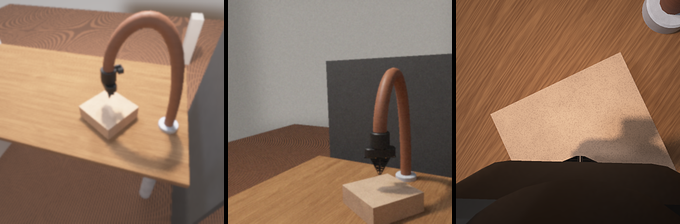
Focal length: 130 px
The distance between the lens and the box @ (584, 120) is 18 centimeters.
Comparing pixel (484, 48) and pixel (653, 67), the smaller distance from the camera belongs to pixel (653, 67).
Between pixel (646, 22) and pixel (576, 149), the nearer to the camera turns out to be pixel (576, 149).
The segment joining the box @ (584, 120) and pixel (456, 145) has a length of 28 centimeters.
